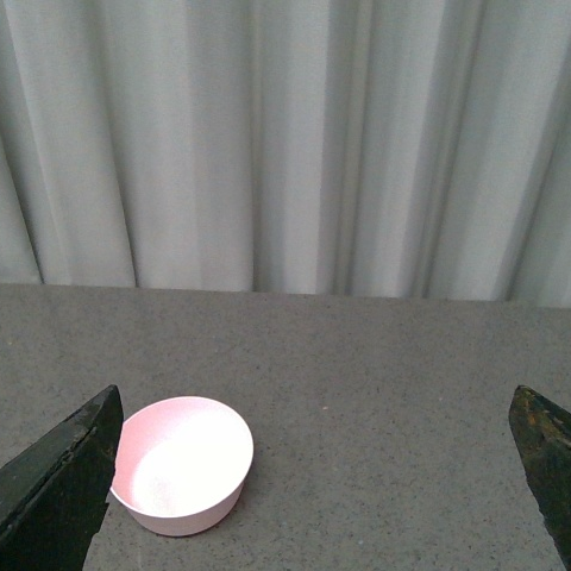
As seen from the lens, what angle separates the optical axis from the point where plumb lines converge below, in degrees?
About 59°.
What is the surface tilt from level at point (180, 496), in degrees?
About 7°.
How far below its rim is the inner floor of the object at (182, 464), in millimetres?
About 43 millimetres.
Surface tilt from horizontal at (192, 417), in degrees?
About 71°.
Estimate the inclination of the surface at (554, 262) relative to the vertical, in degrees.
About 0°.
